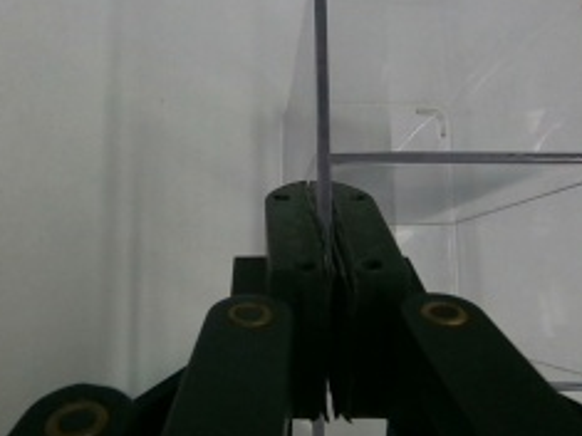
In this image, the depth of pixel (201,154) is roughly one hundred seventy-four millimetres.
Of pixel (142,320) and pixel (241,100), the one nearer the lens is pixel (142,320).
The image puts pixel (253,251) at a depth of one hundred eighty millimetres.
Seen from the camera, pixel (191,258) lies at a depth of one hundred sixty-eight millimetres.
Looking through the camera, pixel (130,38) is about one hundred sixty-five millimetres away.
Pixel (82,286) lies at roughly one hundred fifty-one millimetres from the camera.
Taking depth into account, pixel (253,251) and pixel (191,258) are twenty-two millimetres apart.
